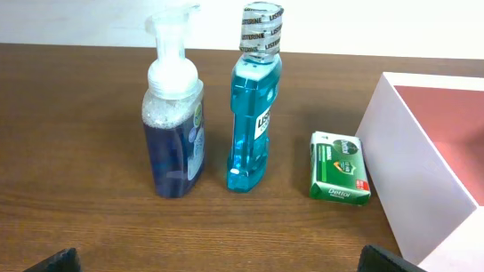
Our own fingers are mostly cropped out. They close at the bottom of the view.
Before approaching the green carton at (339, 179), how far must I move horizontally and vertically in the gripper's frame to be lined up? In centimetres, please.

right: 11.6, then down: 7.2

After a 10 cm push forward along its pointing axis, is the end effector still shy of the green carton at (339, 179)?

yes

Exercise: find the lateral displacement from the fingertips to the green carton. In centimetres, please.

right: 11.6

